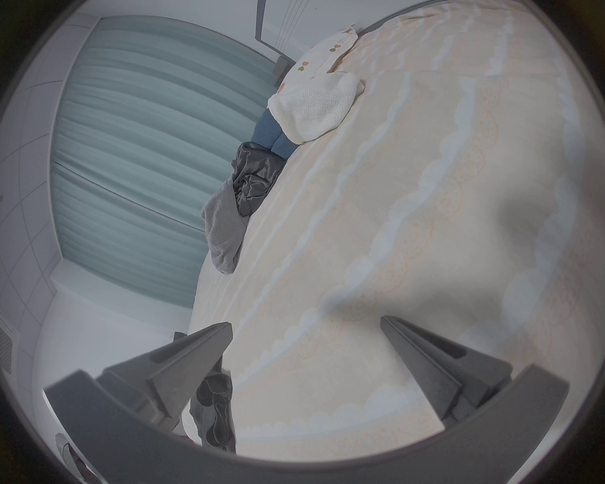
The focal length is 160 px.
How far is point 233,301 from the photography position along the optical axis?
30.9 cm

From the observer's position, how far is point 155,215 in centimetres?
133.5

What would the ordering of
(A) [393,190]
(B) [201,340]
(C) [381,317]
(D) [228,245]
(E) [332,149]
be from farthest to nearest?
1. (D) [228,245]
2. (E) [332,149]
3. (A) [393,190]
4. (C) [381,317]
5. (B) [201,340]

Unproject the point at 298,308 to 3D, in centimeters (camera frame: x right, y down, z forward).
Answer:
(-0.3, 6.2, 14.6)

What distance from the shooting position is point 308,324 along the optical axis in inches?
5.05

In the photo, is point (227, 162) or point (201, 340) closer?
point (201, 340)

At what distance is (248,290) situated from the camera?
260 mm

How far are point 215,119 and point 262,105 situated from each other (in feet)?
1.329

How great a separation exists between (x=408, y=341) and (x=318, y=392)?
0.082 metres

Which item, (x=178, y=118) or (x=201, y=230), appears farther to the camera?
(x=201, y=230)

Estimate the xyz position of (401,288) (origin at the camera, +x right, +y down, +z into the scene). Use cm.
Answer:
(5.6, 2.6, 8.2)

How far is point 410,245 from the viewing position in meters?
0.085

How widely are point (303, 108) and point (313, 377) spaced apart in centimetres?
32.6

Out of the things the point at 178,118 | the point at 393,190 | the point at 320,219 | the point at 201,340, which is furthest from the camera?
the point at 178,118

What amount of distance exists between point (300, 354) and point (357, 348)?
0.186ft

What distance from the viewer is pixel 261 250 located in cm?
27.1

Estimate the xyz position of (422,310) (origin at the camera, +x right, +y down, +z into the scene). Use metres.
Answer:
(0.062, 0.035, 0.069)

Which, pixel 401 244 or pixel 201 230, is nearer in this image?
pixel 401 244

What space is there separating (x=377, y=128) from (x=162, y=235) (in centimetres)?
211.8

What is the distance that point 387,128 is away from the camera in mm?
125

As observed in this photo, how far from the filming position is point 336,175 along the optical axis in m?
0.169

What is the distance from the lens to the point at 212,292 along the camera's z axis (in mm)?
539

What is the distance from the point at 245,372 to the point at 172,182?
1708mm
